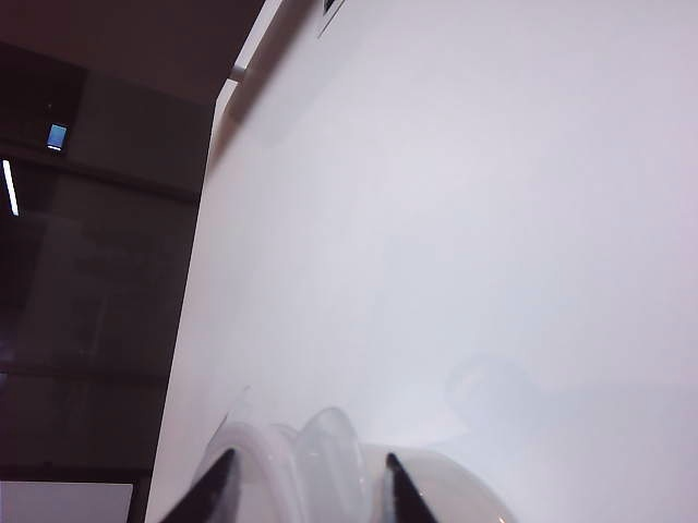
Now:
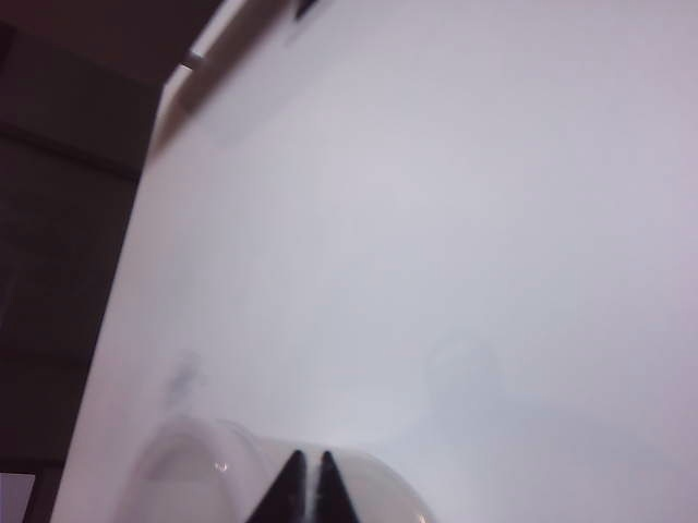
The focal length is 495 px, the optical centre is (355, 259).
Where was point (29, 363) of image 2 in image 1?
[123, 382]
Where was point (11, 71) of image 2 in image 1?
[84, 114]
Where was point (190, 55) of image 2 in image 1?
[235, 68]
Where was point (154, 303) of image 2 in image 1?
[220, 304]
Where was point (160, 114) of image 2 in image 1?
[215, 127]
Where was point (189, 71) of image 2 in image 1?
[235, 83]
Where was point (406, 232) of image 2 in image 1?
[439, 188]
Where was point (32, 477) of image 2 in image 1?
[130, 487]
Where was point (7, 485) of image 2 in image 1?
[108, 495]
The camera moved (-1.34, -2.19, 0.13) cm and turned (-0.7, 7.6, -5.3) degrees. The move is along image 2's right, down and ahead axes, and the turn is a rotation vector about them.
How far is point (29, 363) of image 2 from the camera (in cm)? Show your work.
Same point in image 1: (123, 382)
Lens distortion: small
With the camera's turn undone = (123, 382) rotated by (0.7, -7.6, 5.3) degrees = (27, 358)
Disparity in y = 358 - 363 = -5 px, too small to triangulate
Estimated depth ~ 239.3 cm
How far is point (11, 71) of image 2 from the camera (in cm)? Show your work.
Same point in image 1: (84, 114)
Lens distortion: small
With the camera's turn undone = (84, 114) rotated by (0.7, -7.6, 5.3) degrees = (7, 65)
Disparity in y = 65 - 71 = -6 px, too small to triangulate
Estimated depth ~ 260.2 cm
